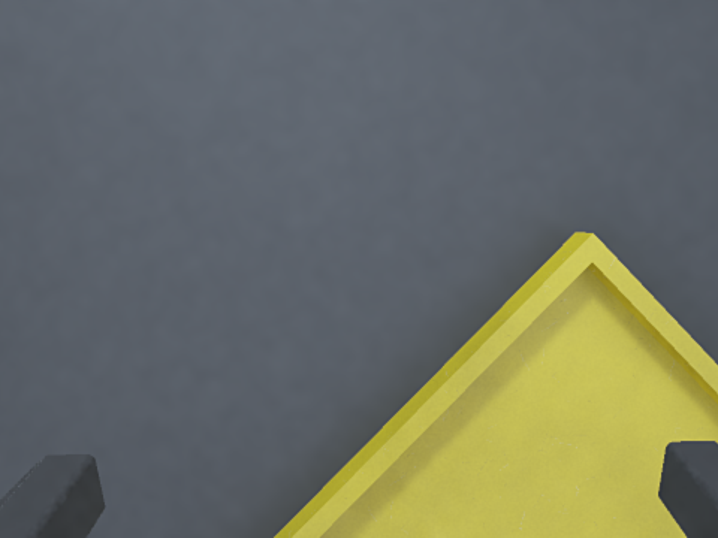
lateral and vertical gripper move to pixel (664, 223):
8.4 centimeters right, then 3.0 centimeters up
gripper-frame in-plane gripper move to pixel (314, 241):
1.7 centimeters left, then 2.7 centimeters up
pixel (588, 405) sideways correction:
6.2 centimeters right
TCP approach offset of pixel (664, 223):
7.3 centimeters
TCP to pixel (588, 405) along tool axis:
5.7 centimeters
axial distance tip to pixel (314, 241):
6.5 centimeters
